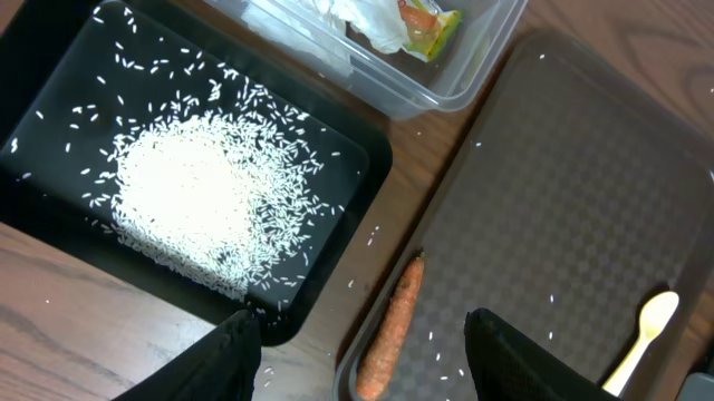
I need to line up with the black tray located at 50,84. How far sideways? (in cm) left by 23.6 centimetres
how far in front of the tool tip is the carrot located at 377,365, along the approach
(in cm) 13.6 centimetres
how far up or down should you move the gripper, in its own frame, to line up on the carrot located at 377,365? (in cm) down by 18.0 centimetres
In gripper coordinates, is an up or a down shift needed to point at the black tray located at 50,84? up
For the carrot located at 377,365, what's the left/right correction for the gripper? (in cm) right by 1.5 centimetres
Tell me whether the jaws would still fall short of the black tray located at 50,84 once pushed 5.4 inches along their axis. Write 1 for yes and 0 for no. 1
